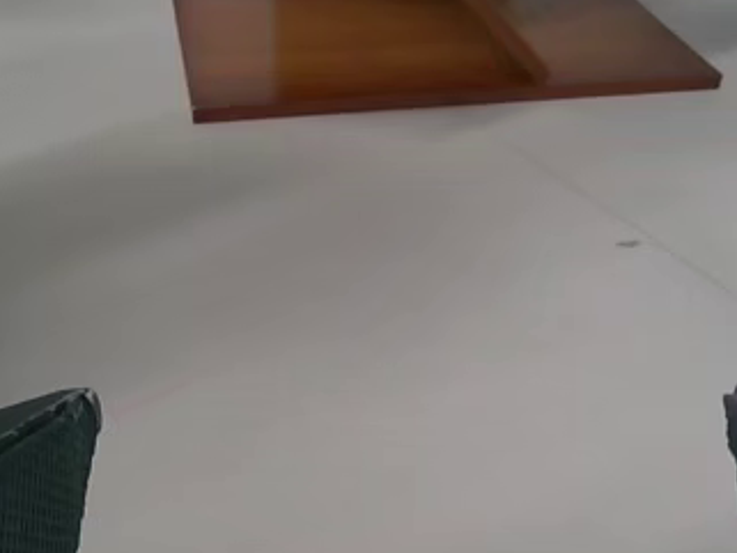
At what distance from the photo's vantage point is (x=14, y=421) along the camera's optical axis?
3.30 inches

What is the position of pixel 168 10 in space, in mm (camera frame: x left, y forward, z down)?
(130, 587, -171)

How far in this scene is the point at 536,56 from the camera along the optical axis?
50.5 cm

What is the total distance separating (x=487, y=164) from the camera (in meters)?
0.45

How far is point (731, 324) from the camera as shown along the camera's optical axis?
0.36 meters

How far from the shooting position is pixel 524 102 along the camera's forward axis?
50.7 cm

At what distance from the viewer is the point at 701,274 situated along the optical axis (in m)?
0.39

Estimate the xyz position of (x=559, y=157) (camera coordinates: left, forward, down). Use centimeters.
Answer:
(-9.4, 46.1, -5.9)

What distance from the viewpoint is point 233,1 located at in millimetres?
578

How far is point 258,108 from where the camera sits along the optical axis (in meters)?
0.47

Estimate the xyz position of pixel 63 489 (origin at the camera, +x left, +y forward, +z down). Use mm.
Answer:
(31, 88, 21)

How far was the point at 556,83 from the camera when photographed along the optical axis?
1.661ft

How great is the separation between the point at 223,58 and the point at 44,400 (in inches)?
17.39

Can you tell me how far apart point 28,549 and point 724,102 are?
1.691ft
